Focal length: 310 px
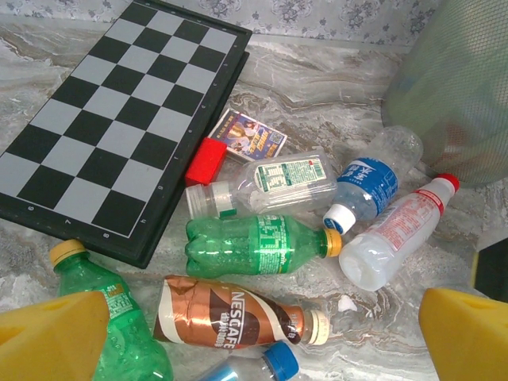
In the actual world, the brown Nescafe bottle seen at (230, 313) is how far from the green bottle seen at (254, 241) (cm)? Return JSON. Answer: {"result_cm": 6.8}
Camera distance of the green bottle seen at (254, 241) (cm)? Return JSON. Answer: {"result_cm": 29.7}
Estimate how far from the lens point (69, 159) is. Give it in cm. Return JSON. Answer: {"result_cm": 32.8}
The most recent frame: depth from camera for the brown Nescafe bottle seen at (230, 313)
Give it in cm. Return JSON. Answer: {"result_cm": 26.9}
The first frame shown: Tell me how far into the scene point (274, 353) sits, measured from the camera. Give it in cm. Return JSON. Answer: {"result_cm": 27.6}
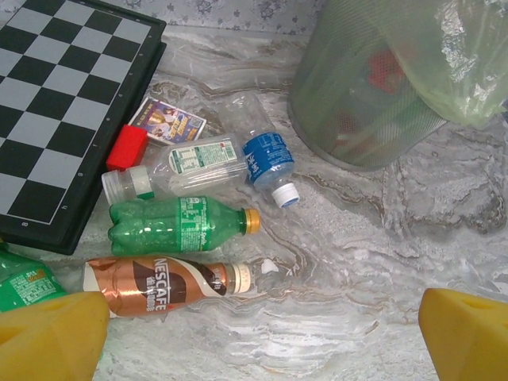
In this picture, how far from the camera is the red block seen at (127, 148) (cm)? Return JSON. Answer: {"result_cm": 37.5}
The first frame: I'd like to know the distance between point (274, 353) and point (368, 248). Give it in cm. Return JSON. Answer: {"result_cm": 13.2}
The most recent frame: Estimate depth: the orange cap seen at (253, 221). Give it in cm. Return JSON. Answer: {"result_cm": 35.7}
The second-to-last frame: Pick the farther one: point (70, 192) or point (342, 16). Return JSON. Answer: {"result": "point (342, 16)"}
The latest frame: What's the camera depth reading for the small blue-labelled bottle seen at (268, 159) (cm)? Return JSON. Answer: {"result_cm": 38.0}
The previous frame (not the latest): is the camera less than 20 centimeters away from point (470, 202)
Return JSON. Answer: {"result": false}
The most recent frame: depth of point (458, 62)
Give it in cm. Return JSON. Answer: {"result_cm": 25.4}
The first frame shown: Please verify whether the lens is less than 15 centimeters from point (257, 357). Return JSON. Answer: {"result": false}
